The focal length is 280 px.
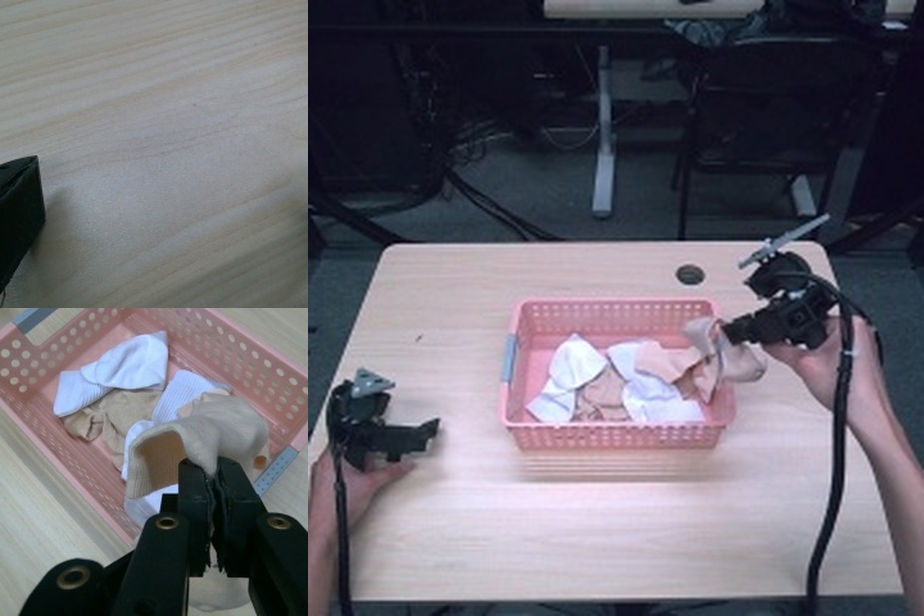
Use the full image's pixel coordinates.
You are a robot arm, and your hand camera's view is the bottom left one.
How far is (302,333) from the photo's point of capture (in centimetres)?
33.7

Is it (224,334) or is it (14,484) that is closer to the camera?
(224,334)

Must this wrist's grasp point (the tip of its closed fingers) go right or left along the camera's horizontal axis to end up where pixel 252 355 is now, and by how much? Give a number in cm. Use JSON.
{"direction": "right", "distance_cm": 7.6}

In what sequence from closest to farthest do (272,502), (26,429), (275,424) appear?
(26,429), (272,502), (275,424)

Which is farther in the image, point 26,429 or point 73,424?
point 73,424

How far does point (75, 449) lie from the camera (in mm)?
335

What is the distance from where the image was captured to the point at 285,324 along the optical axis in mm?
345

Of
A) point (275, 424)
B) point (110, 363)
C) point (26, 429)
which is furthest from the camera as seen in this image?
point (110, 363)

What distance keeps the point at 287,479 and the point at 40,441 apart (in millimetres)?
248

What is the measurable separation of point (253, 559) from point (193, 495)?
0.024 meters

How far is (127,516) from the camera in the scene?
277 millimetres

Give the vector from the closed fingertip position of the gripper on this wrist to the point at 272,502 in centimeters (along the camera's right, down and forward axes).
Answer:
(10.5, 3.4, 17.3)

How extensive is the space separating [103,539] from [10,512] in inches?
4.41

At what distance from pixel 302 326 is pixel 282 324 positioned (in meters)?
0.025

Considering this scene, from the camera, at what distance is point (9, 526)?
32.3 cm

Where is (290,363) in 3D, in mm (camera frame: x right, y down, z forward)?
(123, -89, 239)

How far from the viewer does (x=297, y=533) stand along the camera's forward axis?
0.065 meters

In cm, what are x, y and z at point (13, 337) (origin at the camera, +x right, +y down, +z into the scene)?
(-14.5, -12.9, 30.5)

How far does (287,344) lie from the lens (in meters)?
0.336

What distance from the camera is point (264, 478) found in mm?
211

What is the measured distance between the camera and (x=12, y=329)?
29.9cm

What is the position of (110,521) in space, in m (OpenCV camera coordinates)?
(-0.033, 0.046, 0.221)

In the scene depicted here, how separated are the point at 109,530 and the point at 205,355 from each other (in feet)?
0.746

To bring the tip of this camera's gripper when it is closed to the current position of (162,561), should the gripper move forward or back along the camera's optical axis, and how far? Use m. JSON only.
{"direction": "back", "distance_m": 0.051}

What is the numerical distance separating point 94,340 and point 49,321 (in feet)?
0.269

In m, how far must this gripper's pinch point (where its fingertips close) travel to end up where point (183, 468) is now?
0.014

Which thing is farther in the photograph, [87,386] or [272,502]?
[87,386]
